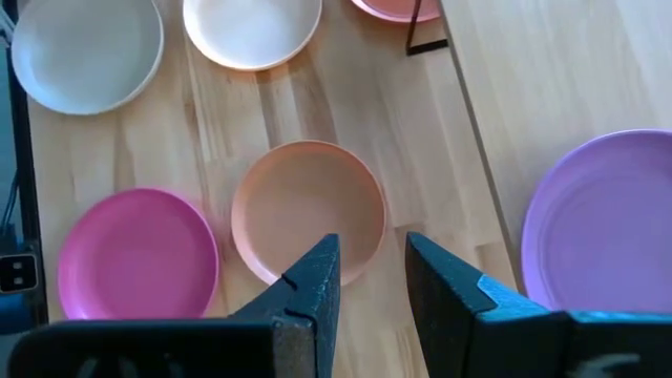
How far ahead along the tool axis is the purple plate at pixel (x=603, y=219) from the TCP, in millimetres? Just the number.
151

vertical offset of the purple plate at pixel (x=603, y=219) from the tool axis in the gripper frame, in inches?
down: 2.5

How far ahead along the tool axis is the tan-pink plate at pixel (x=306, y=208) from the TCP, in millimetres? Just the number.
299

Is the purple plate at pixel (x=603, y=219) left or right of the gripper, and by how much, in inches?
right: 7.9

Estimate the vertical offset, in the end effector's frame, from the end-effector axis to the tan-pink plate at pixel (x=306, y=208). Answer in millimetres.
down: 117

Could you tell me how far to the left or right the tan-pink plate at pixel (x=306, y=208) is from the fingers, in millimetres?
left: 56

